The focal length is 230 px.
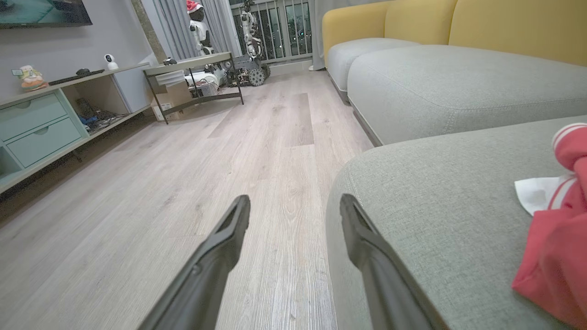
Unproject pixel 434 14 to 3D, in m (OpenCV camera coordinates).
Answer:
(0.881, -0.942, 1.394)

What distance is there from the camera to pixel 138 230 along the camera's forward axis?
2.799ft

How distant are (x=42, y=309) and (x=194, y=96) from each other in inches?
84.01

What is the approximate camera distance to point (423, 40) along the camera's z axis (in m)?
1.551

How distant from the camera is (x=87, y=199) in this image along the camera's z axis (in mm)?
1125

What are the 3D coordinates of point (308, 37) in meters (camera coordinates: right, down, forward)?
(0.228, -1.874, 3.329)

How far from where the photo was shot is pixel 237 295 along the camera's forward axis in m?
0.574

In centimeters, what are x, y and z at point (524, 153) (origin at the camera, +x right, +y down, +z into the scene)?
(28.9, -1.5, 27.8)

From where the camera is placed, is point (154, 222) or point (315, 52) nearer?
point (154, 222)

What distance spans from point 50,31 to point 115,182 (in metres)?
1.398

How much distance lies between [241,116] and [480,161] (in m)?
1.763

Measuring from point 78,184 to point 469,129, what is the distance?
71.79 inches

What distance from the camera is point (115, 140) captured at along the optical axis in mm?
1905

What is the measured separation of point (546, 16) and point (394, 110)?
0.649 metres

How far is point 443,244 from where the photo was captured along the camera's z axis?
0.661ft

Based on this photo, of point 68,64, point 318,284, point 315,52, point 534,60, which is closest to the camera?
point 318,284

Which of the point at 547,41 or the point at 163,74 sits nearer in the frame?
the point at 547,41

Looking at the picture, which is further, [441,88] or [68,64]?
[68,64]

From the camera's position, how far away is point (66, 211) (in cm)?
106.0

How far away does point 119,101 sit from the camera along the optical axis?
70.80 inches

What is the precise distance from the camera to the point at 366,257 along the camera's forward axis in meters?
0.078

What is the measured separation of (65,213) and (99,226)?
1.018ft

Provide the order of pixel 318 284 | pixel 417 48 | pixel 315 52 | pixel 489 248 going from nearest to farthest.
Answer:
pixel 489 248 → pixel 318 284 → pixel 417 48 → pixel 315 52
